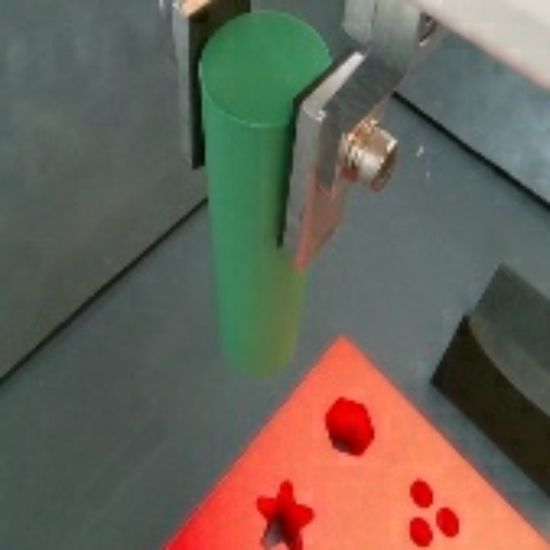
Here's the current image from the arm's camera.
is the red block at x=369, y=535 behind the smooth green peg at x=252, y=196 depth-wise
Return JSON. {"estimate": true}
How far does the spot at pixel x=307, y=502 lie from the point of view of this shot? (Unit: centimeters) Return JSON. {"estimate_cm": 33.1}
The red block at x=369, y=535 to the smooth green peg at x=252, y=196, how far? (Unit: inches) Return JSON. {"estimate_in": 9.7}
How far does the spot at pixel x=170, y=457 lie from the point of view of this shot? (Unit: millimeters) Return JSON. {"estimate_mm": 384}
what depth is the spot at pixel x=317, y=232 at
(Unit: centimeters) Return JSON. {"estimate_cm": 13.6}
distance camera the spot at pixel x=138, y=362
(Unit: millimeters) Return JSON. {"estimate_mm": 419}
